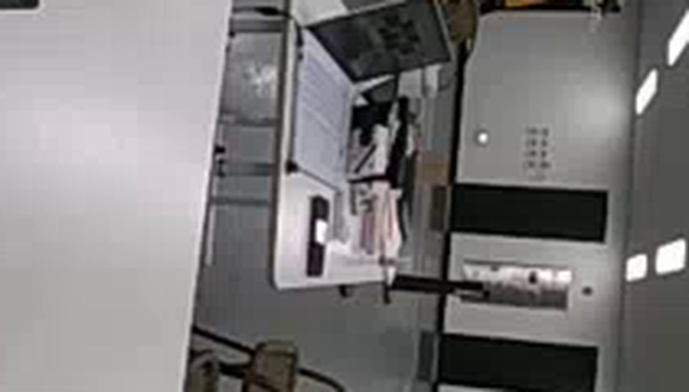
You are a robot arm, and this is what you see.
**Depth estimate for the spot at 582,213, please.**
973.4cm

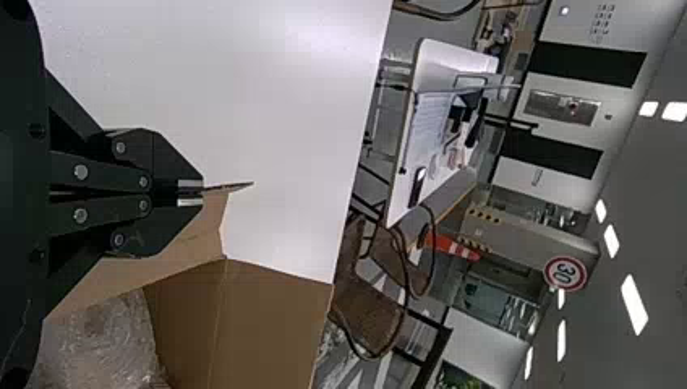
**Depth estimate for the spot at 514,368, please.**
854.5cm

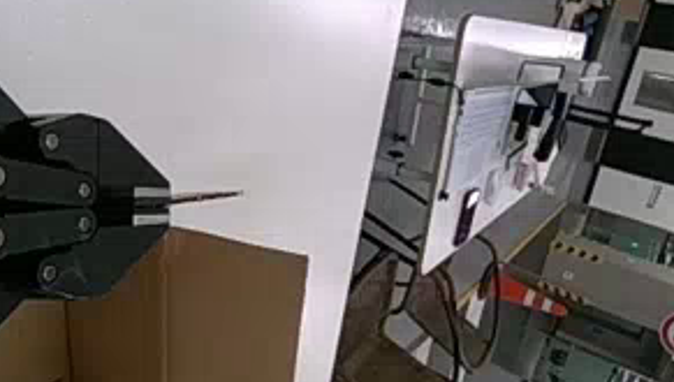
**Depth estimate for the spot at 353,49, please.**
50.8cm

